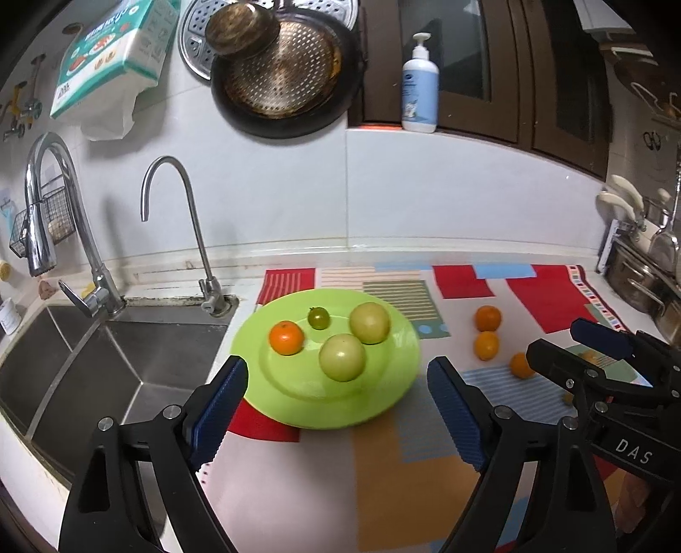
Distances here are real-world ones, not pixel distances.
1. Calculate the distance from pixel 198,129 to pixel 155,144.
~0.094 meters
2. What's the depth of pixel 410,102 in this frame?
~0.323 meters
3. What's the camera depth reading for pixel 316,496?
~0.163 meters
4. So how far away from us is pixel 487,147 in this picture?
~0.344 meters
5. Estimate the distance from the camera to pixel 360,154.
~0.363 meters
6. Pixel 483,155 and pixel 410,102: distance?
~0.151 meters
